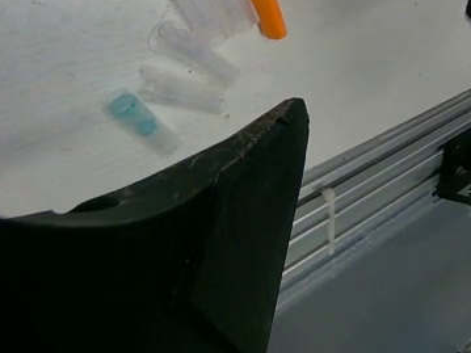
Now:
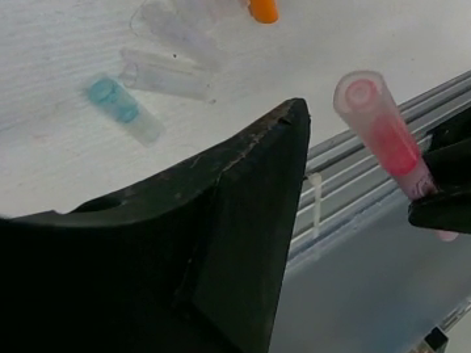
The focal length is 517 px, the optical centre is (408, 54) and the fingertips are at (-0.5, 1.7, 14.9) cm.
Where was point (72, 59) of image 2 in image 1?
[96, 75]
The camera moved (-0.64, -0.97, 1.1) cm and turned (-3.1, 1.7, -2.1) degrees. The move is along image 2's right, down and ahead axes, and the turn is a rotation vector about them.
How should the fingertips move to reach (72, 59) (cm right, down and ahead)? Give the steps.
In image 1: (96, 75)
Lens distortion: small
With the camera's turn undone = (96, 75) rotated by (3.1, -1.7, 2.1) degrees = (75, 35)
Parallax in y = 35 - 59 = -24 px
Pixels from centre = 35 - 54 = -19 px
Depth = (focal length × move down - pixels from centre × move ahead) / parallax = (517 × (-0.97) - (-19) × 1.1) / (-24) = (-501.49 - (-20.9)) / (-24) = -480.59 / (-24) = 20.0 cm
Right of the camera ≈ -13.2 cm
Down from the camera ≈ 0.2 cm
From the fingertips = (right, down, depth) - fingertips = (-13.2, 0.2, 20.0) - (-0.5, 1.7, 14.9) = (-12.7, -1.5, 5.1) cm
Would closing now pinch that exact spot? no
